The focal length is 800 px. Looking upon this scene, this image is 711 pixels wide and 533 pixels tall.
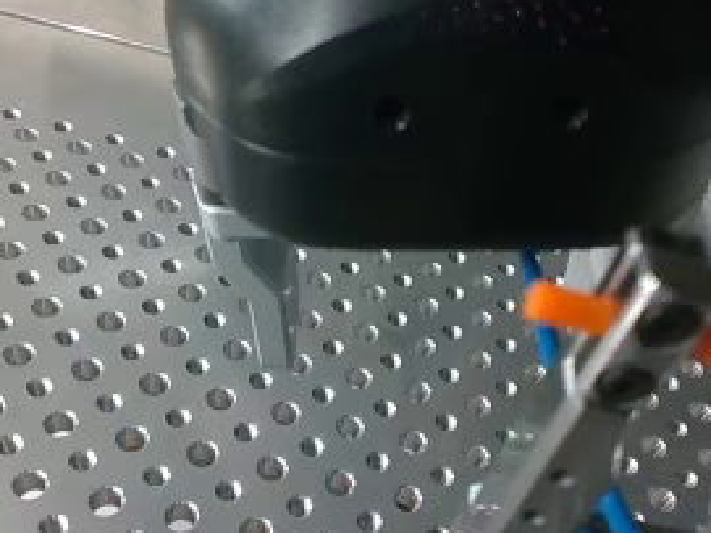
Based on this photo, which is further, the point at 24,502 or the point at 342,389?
the point at 342,389

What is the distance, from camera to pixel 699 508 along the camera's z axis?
24.4 centimetres

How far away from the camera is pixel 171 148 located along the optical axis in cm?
32.2

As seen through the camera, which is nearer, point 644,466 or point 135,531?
point 135,531

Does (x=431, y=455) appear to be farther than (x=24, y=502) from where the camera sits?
Yes

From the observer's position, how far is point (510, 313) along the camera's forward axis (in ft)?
0.954

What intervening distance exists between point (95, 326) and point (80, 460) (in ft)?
0.153

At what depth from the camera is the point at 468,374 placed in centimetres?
26.6

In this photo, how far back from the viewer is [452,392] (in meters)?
0.259

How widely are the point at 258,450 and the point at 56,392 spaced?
6.1 centimetres

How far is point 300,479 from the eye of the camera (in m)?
0.226

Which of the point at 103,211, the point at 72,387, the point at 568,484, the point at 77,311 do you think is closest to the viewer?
the point at 568,484

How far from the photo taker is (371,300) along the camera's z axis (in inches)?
11.09

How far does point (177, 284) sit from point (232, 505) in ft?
0.276

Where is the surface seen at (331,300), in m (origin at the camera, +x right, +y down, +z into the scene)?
(-0.008, 0.012, 0.278)

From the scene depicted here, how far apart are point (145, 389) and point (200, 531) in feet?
0.168

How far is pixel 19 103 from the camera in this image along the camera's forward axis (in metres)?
0.323

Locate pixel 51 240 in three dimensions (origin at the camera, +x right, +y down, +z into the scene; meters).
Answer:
(-0.104, -0.009, 0.278)

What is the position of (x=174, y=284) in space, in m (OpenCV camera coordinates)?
(-0.061, 0.006, 0.270)

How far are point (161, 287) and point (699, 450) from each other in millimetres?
188

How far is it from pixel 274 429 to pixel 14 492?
0.233 ft

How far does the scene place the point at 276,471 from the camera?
22.9cm

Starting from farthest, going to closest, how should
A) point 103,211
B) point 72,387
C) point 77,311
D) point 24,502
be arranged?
point 103,211, point 77,311, point 72,387, point 24,502
